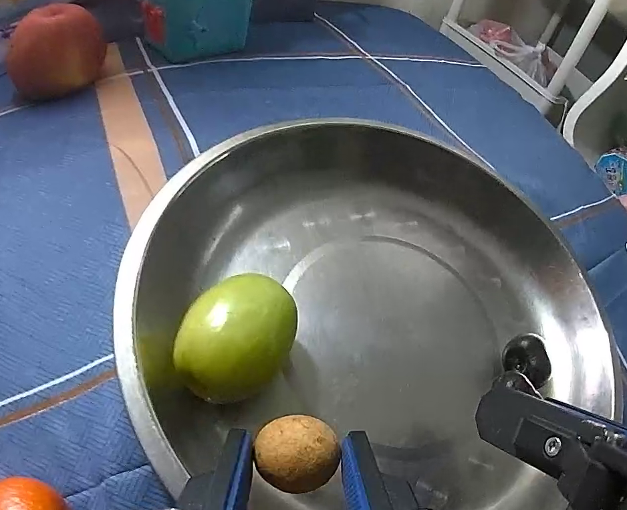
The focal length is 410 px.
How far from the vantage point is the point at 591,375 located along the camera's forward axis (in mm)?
170

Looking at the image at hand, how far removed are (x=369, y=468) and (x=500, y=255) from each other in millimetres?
173

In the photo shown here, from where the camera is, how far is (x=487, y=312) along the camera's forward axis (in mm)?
204

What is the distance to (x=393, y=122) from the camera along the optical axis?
291 mm

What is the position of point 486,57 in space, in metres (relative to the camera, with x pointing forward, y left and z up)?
(0.500, -0.244, 0.291)

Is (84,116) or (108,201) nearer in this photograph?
(108,201)

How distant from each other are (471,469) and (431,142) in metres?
0.174

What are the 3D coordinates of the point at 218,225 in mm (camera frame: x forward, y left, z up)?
(183, 43, 14)

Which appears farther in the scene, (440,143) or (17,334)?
(440,143)

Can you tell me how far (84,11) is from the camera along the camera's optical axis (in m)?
0.225

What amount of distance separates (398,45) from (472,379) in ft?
1.206

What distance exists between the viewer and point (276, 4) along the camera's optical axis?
1.204 ft

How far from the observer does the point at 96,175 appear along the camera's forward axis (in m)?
0.197

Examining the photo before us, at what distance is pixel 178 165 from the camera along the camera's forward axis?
0.209 metres

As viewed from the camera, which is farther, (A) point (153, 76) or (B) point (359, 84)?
(B) point (359, 84)

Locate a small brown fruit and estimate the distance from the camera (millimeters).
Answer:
(297, 453), 105 millimeters

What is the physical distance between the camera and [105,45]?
253mm

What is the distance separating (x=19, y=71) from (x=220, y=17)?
15.5cm
